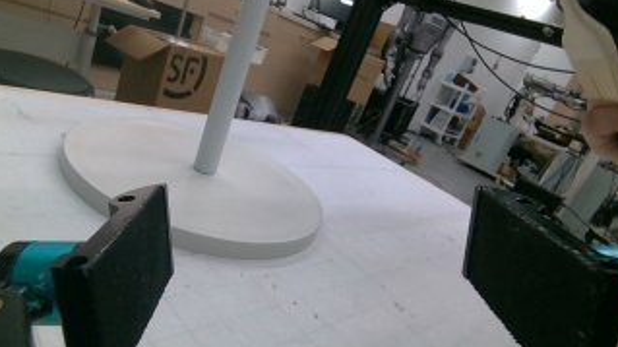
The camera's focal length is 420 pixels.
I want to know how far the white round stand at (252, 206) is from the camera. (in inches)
12.4
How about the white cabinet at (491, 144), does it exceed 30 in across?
nope
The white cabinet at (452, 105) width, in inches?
17.3
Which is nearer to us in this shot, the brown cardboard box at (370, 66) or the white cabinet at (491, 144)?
brown cardboard box
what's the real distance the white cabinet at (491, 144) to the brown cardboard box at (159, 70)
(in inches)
146.0
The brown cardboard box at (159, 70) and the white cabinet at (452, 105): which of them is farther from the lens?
white cabinet
